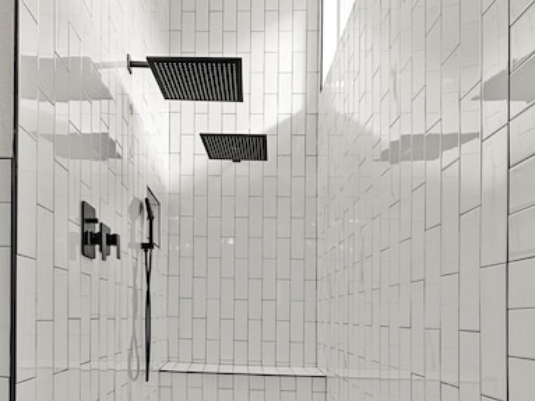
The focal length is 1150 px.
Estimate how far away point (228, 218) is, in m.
5.25
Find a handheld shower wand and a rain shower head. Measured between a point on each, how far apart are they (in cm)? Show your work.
Handheld shower wand: pixel (148, 270), depth ≈ 444.2 cm
Rain shower head: pixel (196, 77), depth ≈ 379.7 cm
Difference across the image ≈ 68.1 cm
Depth difference = 444.2 - 379.7 = 64.5 cm
Distance = sqrt(difference across the image^2 + depth difference^2) = sqrt(68.1^2 + 64.5^2) = 93.8 cm
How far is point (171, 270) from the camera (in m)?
5.23
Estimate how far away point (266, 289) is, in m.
5.24
